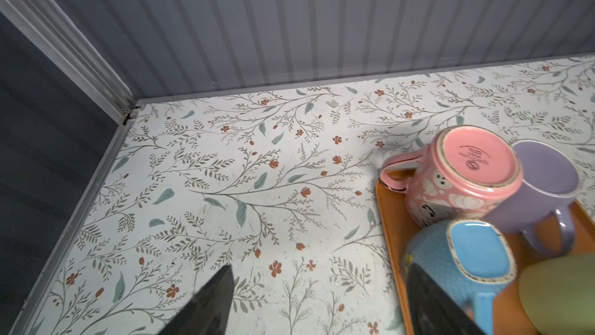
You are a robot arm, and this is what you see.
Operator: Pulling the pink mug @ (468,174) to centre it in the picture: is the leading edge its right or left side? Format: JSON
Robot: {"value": "left"}
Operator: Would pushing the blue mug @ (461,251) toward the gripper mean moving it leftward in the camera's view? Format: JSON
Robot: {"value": "yes"}
